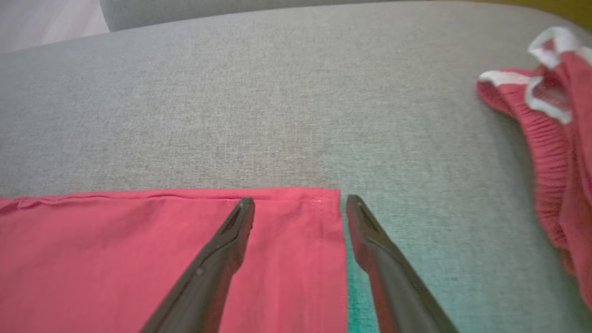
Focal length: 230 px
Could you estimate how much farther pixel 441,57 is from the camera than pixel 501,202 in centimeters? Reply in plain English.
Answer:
The offset in depth of pixel 441,57 relative to pixel 501,202 is 4.7 cm.
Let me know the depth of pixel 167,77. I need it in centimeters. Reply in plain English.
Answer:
The distance from the camera to pixel 167,77 is 18.1 cm.
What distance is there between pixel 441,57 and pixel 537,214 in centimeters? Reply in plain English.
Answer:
The estimated distance from pixel 537,214 to pixel 441,57 is 13.0 cm.
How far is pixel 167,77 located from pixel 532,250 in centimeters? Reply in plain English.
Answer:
Between pixel 167,77 and pixel 532,250, the distance is 27.0 cm.
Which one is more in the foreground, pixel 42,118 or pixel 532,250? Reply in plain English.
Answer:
Between pixel 42,118 and pixel 532,250, the one closer to the camera is pixel 532,250.
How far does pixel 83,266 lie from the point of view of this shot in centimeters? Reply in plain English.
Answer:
The image puts pixel 83,266 at a depth of 12.4 cm.
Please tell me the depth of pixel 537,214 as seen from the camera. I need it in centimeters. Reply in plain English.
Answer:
From the lens, pixel 537,214 is about 12.4 cm away.
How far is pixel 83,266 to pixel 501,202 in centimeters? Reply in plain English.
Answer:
The distance separating pixel 83,266 and pixel 501,202 is roughly 24.1 cm.
